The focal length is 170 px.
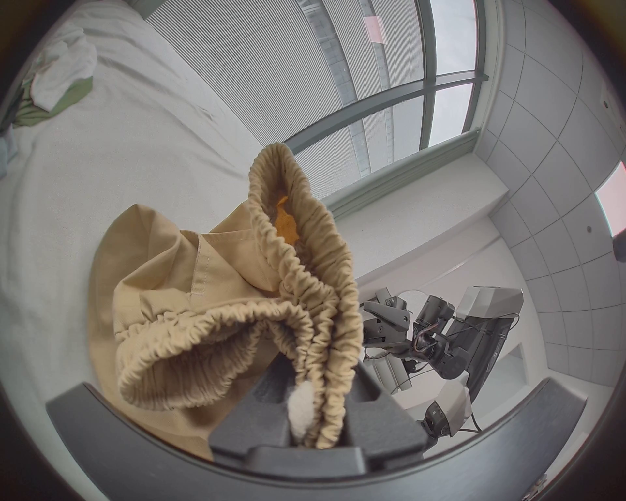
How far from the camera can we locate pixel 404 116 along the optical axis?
1196 mm

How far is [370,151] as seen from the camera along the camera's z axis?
1463 mm

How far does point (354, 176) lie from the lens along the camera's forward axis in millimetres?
1699

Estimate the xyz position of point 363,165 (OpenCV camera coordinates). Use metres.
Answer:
(0.527, -0.882, 1.596)

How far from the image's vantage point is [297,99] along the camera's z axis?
36.92 inches

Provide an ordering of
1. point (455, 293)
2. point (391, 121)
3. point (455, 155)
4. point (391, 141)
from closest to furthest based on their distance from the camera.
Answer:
point (391, 121), point (391, 141), point (455, 155), point (455, 293)

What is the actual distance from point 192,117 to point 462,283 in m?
3.159

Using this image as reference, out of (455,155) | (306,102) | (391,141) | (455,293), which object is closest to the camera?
(306,102)

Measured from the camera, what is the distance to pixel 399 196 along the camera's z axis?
1.895m

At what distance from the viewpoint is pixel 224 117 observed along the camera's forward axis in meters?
0.593

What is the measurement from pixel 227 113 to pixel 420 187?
215.0 cm

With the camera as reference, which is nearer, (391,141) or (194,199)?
(194,199)

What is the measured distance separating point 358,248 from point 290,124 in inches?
57.47

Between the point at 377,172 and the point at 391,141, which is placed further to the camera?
the point at 377,172

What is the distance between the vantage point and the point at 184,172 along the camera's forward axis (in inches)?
10.22

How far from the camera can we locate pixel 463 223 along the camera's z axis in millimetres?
1730

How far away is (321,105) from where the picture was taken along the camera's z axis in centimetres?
102.9

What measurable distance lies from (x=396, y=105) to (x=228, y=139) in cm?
146.7

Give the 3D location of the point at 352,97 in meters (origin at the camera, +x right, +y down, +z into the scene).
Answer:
(0.319, -1.210, 1.027)

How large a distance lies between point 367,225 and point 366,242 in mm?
200

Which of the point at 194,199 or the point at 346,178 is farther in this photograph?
the point at 346,178

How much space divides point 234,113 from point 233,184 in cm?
86.9

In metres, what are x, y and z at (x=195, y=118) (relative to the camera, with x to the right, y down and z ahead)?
(-0.336, -0.379, 0.344)
